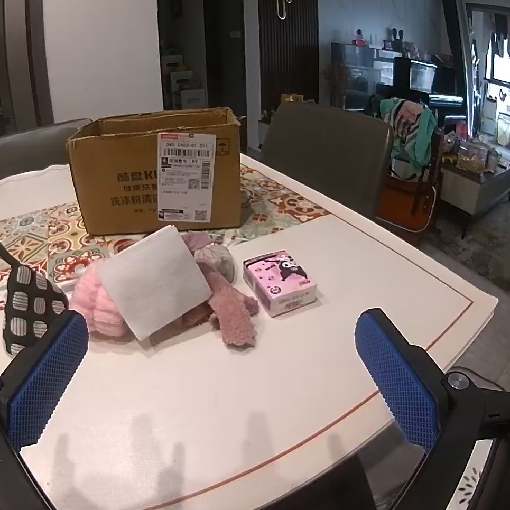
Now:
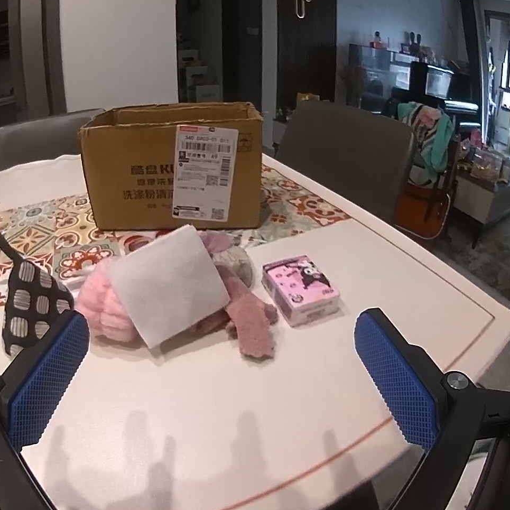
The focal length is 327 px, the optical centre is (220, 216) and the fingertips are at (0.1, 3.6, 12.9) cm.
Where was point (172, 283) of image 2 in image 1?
[158, 280]
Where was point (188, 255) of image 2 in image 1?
[171, 254]
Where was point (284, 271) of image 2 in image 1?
[263, 266]
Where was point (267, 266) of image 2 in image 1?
[247, 261]
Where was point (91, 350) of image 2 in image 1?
[89, 347]
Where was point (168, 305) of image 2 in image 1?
[155, 301]
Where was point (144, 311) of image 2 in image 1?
[133, 307]
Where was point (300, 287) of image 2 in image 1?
[278, 280]
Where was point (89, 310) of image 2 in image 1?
[83, 308]
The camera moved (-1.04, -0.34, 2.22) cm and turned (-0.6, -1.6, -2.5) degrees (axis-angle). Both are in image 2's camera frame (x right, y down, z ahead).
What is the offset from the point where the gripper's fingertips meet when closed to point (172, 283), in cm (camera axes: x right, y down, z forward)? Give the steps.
Match in image 1: (158, 280)
Lens distortion: small
With the camera's turn undone = (158, 280) rotated by (0.6, 1.6, 2.5) degrees = (165, 274)
Disparity in y = 274 - 283 = -9 px, too small to triangulate
Estimated depth ≈ 25.1 cm
Right of the camera = (x - centre x) × depth / focal length = (172 - 220) × 25.1 / 327 = -3.7 cm
Down from the camera = (y - centre y) × depth / focal length = (283 - 216) × 25.1 / 327 = 5.1 cm
Offset = (right, down, depth) - fingertips = (-3.7, 5.1, 25.1) - (0.1, 3.6, 12.9) = (-3.8, 1.5, 12.2) cm
Between the fingers? no
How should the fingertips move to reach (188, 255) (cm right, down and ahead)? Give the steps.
Match in image 1: (171, 254)
Lens distortion: small
With the camera's turn undone = (171, 254) rotated by (0.6, 1.6, 2.5) degrees = (179, 248)
Disparity in x = 179 - 188 = -9 px, too small to triangulate
Estimated depth ≈ 25.2 cm
Right of the camera = (x - centre x) × depth / focal length = (188 - 220) × 25.2 / 327 = -2.5 cm
Down from the camera = (y - centre y) × depth / focal length = (255 - 216) × 25.2 / 327 = 3.0 cm
Offset = (right, down, depth) - fingertips = (-2.5, 3.0, 25.2) - (0.1, 3.6, 12.9) = (-2.6, -0.6, 12.3) cm
Between the fingers? no
